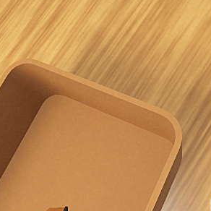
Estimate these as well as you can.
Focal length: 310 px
| sensor-to-point at (77, 58) distance | 0.37 metres |
| the point at (158, 132) distance from lens | 0.30 metres |
| true distance the point at (77, 58) to the bin seen at (35, 170) | 0.14 metres |
| distance from the point at (79, 161) to the point at (37, 20) | 0.20 metres |
| the bin seen at (35, 170) camera depth | 0.33 metres |
| farther target (the point at (79, 9), the point at (75, 97)) | the point at (79, 9) |
